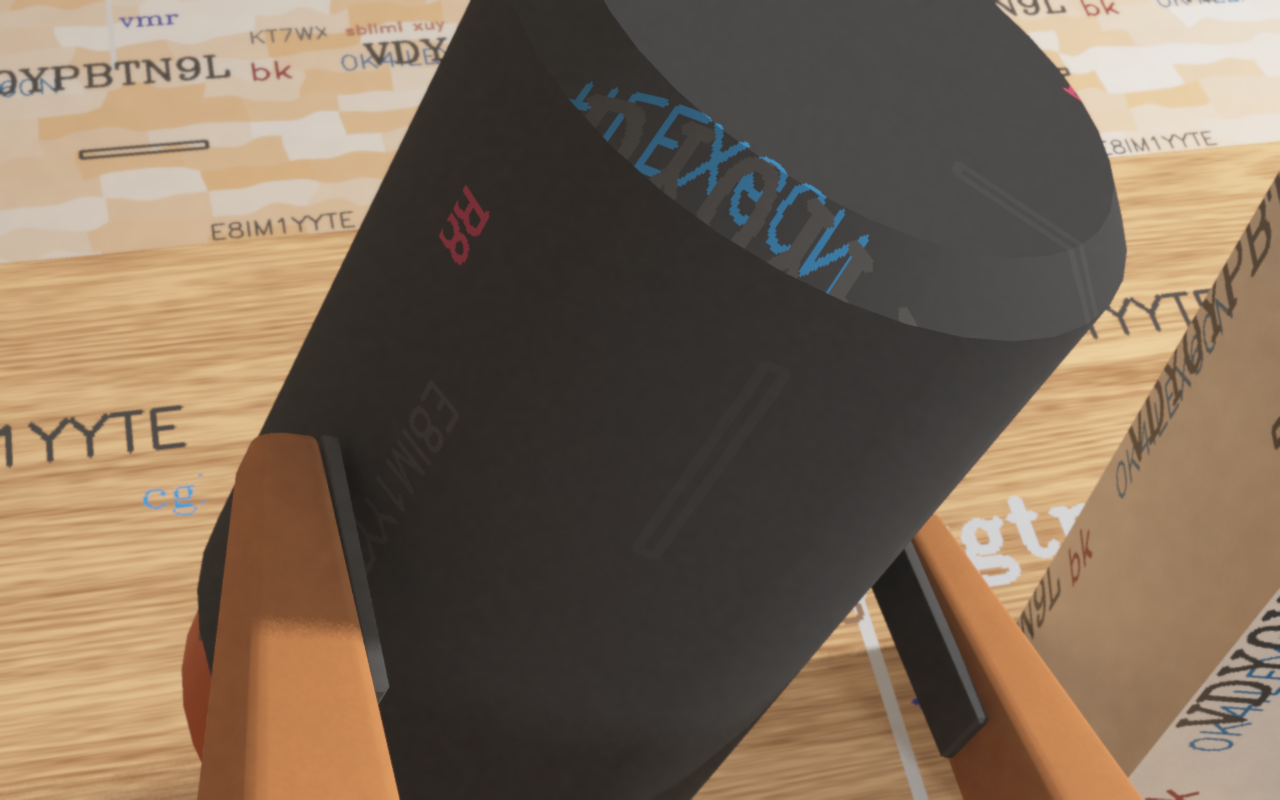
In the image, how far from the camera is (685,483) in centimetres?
20.1

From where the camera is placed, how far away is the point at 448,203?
20.4cm

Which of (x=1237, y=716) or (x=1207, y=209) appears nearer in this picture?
(x=1237, y=716)

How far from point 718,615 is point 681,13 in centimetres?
6.8

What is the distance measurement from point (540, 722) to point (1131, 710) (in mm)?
183

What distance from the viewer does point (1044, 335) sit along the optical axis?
197 millimetres

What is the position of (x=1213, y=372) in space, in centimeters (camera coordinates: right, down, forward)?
(10.5, -0.5, 34.6)

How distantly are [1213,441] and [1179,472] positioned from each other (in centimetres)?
1.7

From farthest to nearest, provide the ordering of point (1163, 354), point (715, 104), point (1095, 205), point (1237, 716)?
1. point (1163, 354)
2. point (1237, 716)
3. point (1095, 205)
4. point (715, 104)

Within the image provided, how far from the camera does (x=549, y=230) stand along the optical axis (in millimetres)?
193

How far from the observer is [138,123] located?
4.371ft

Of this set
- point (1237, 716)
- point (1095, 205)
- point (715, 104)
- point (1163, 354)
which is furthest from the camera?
point (1163, 354)

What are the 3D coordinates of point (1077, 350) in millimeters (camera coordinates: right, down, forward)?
(117, -13, 507)

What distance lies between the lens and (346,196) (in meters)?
1.32

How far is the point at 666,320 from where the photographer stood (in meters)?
0.19

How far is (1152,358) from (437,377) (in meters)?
0.34

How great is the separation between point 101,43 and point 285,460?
48.68 inches

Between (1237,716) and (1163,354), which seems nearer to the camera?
(1237,716)

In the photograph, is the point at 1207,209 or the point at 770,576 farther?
the point at 1207,209

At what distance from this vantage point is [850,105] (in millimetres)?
200

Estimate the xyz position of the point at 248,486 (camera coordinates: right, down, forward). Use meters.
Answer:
(-0.044, 0.010, 0.212)

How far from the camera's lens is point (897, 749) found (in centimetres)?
43.4

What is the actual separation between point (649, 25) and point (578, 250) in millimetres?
24
